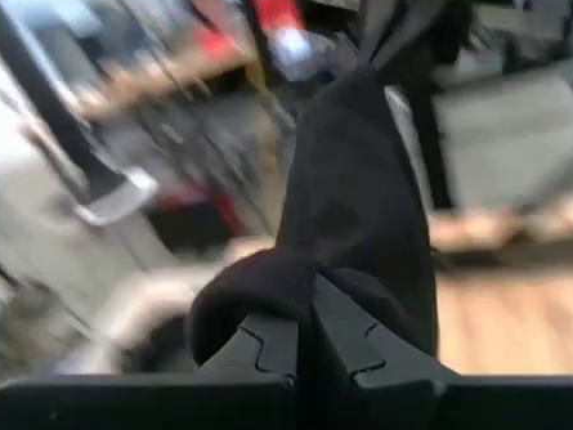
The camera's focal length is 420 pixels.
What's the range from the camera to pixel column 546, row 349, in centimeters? Pixel column 546, row 349 sits about 60.0 centimeters away.
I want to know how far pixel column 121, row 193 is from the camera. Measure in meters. It's roughly 2.007 meters from the lens.
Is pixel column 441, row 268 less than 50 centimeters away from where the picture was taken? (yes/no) No
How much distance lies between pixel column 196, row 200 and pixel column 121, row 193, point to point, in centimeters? Looks like 45.5 centimeters.
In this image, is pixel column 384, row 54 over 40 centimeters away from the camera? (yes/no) No
